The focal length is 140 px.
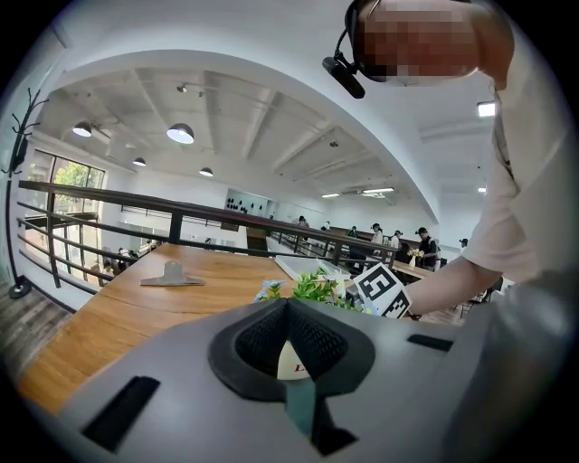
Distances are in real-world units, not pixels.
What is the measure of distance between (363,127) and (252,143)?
440.0 cm

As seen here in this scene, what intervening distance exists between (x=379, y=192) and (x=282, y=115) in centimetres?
399.9

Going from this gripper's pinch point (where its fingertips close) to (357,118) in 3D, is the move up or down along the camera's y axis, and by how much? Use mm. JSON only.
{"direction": "up", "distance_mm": 1161}

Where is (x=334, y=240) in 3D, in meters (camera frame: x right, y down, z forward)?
(0.411, 0.068, 1.145)

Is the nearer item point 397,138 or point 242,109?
point 397,138

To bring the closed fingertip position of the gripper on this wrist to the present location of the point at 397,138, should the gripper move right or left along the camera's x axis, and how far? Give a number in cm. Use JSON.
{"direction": "right", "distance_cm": 156.0}

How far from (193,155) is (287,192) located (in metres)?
4.454

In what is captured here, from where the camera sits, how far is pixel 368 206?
5154 millimetres

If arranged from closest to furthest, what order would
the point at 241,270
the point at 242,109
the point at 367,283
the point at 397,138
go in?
1. the point at 367,283
2. the point at 241,270
3. the point at 397,138
4. the point at 242,109

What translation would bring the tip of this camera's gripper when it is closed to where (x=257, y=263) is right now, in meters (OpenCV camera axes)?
(-0.154, 0.103, 0.554)

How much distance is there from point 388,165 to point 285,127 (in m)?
3.077

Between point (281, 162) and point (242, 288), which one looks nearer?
point (242, 288)

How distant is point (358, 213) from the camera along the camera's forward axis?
5.419 metres

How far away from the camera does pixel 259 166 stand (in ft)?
19.040

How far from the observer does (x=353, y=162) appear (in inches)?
145.16

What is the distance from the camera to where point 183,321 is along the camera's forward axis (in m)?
0.204

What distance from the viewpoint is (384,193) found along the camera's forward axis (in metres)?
4.427

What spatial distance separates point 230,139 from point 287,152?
213.2 cm

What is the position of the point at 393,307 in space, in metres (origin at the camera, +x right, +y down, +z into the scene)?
(0.154, 0.108, 0.152)

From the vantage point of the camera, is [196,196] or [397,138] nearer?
[397,138]

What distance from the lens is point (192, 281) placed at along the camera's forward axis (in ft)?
1.139

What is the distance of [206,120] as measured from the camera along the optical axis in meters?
2.982

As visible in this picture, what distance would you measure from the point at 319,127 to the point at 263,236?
4.865 m

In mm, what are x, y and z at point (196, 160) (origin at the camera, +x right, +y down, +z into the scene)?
(-3739, -2994, 4714)

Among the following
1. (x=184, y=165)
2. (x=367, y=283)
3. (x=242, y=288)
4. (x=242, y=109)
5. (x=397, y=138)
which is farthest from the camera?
(x=184, y=165)

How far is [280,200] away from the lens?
636.0 cm

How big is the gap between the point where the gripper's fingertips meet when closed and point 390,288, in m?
0.158
